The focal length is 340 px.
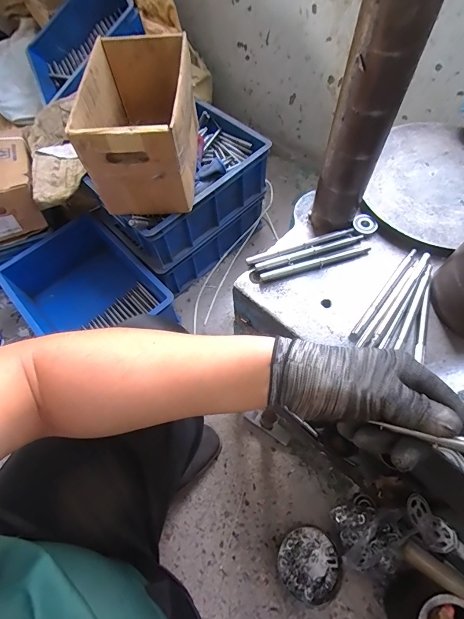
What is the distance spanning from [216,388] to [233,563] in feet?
1.951

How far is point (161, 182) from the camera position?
665mm

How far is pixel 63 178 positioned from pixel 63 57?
621mm

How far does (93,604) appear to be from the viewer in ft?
0.890

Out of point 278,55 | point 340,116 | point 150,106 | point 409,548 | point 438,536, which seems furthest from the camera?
point 278,55

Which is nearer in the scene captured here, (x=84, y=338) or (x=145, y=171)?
(x=84, y=338)

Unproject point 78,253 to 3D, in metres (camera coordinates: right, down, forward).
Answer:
(-0.448, -0.162, 0.979)

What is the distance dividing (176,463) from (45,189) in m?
0.721

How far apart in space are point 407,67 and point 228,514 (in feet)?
2.637

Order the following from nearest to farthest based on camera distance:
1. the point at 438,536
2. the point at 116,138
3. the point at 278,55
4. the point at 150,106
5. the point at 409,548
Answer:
the point at 438,536, the point at 116,138, the point at 409,548, the point at 150,106, the point at 278,55

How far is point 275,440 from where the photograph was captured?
30.68 inches

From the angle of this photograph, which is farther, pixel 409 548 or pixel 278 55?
pixel 278 55

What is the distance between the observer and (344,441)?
2.320 feet

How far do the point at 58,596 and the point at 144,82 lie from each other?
915 millimetres

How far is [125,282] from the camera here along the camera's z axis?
3.081 ft

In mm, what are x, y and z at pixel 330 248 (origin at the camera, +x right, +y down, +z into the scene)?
(142, -87, 483)

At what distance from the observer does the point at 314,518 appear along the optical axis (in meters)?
0.714

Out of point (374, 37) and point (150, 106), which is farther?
point (150, 106)

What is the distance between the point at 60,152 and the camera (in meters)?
0.850

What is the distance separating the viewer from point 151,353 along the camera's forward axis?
0.308 m

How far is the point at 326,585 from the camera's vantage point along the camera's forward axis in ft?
2.158

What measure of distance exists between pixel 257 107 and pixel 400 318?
109.0 centimetres

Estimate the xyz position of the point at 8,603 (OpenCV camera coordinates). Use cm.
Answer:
(-15.6, 20.6, 23.5)
